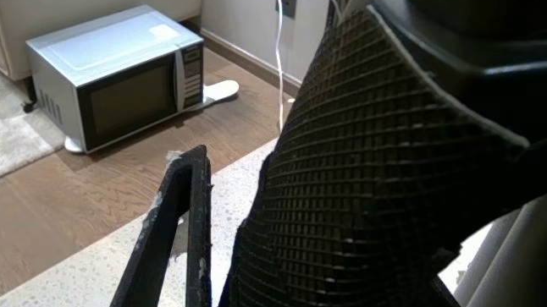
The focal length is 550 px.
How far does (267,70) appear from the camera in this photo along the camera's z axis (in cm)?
203.5

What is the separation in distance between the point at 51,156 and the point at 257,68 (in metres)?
0.814

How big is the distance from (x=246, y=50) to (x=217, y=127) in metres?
0.390

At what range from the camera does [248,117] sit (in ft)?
6.134

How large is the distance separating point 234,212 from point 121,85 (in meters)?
1.250

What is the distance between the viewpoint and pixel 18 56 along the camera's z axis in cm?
164.1

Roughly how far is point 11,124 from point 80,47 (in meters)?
0.373

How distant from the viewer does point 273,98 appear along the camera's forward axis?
196.6cm

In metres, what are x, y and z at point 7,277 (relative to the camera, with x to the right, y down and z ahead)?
(-0.665, 0.310, 1.294)

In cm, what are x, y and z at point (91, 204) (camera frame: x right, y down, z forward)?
(-51.5, 14.4, 150.9)

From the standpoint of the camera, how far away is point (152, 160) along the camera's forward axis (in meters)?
1.667

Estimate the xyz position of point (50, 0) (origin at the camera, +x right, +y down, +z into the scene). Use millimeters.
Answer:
(-676, -463, 1634)

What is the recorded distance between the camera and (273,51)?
1.979 meters

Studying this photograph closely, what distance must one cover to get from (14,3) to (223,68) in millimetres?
783

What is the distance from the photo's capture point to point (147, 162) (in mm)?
1658

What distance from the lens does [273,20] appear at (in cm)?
192.2

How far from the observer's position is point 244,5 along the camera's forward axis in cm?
198.5
